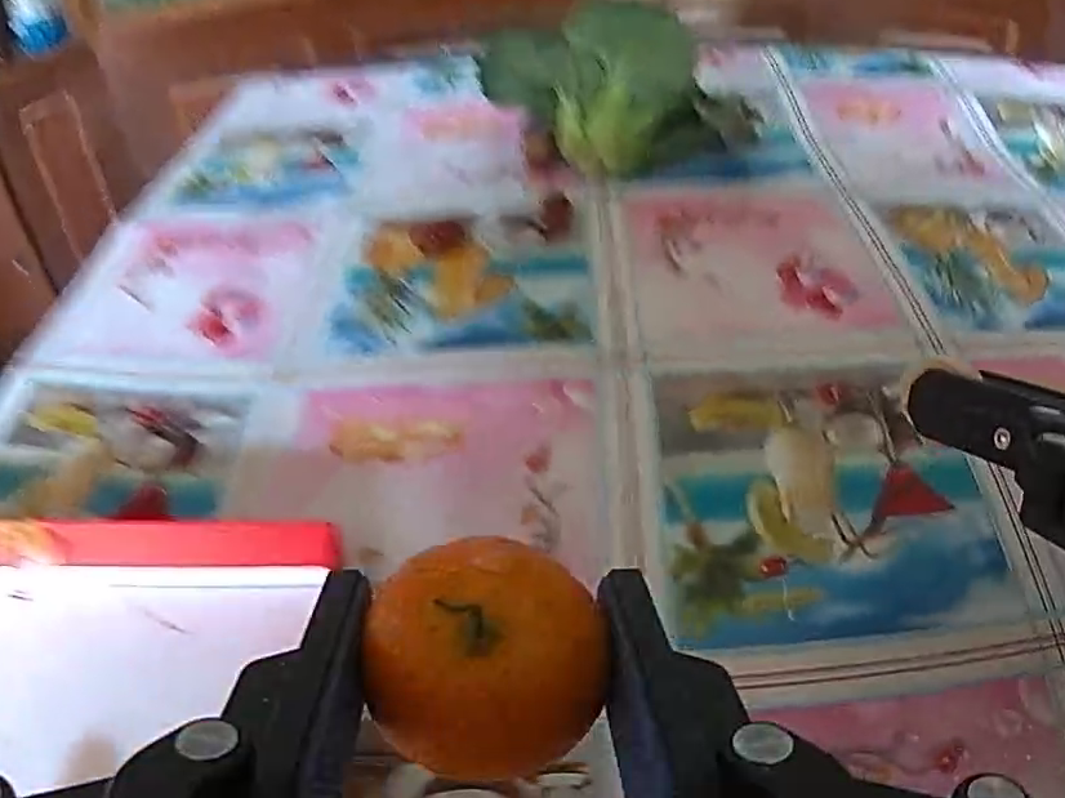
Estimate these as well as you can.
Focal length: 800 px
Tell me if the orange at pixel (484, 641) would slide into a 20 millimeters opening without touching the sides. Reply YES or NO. NO.
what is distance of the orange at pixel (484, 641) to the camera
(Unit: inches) 3.8 inches or so.
